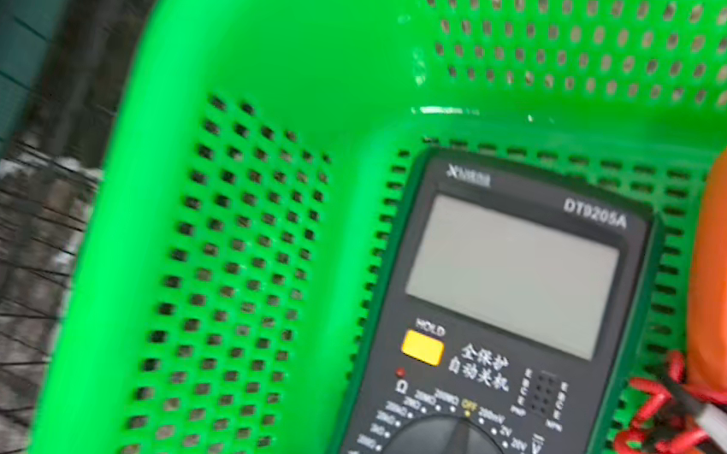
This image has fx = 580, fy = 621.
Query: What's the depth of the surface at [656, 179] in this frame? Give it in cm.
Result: 20.7 centimeters
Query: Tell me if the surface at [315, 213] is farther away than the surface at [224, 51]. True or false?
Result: true
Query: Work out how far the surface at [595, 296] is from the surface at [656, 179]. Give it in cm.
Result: 6.0 centimeters
